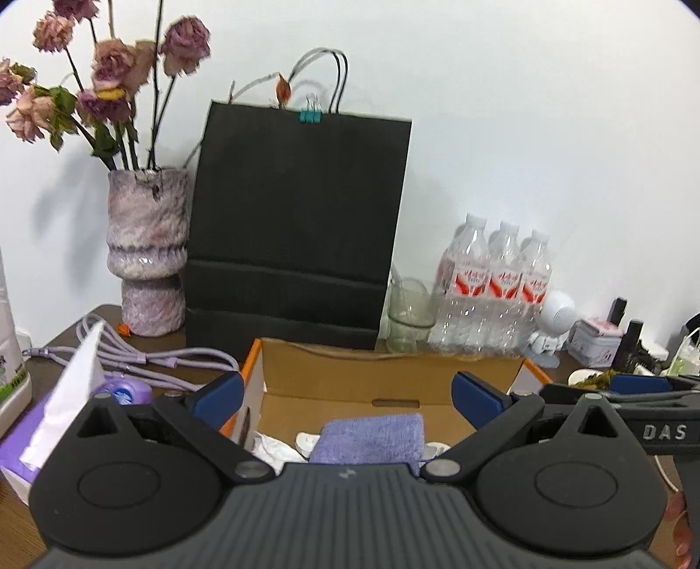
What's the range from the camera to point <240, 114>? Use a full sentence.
The estimated depth of point <240, 114> from the camera is 33.6 centimetres.
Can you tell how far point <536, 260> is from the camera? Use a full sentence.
In camera coordinates, point <536, 260> has a depth of 48.1 centimetres.
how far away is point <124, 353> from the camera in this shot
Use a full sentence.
Relative to the camera, point <124, 353> sits at a depth of 34.4 centimetres.
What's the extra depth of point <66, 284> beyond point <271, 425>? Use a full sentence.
The depth offset of point <66, 284> relative to point <271, 425> is 18.0 centimetres.
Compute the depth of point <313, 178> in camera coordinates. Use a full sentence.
The range from the camera to point <313, 178> is 36.6 centimetres.
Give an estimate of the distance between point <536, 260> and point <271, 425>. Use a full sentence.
Measured point to point, point <536, 260> and point <271, 425> are 46.9 centimetres apart.
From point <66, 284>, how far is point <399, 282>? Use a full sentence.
The distance from point <66, 284> to point <399, 282> is 66.6 centimetres.
